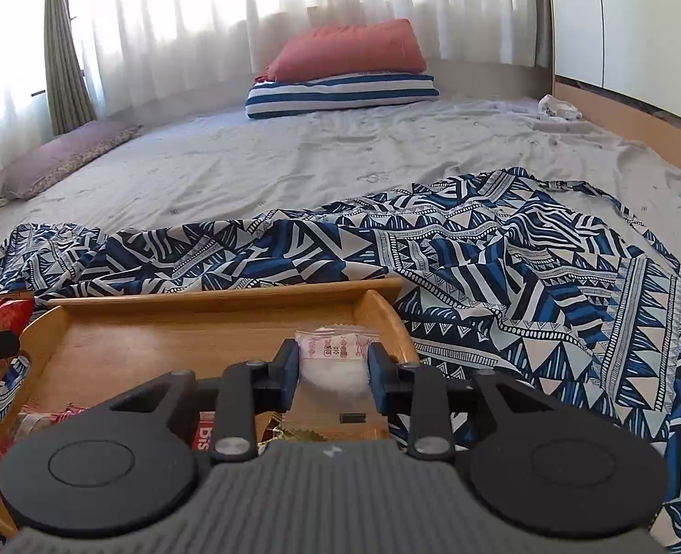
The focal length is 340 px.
(1) From the viewpoint of this shot, is pixel x=158, y=72 under 3000 mm away? True or false?
Solution: True
(2) What depth does the camera see pixel x=199, y=17 at (mm)?
Solution: The camera is 1069 mm from pixel x=199, y=17.
(3) In this picture, how far from the camera is pixel x=100, y=219 (mm)?
Solution: Close to 511 mm.
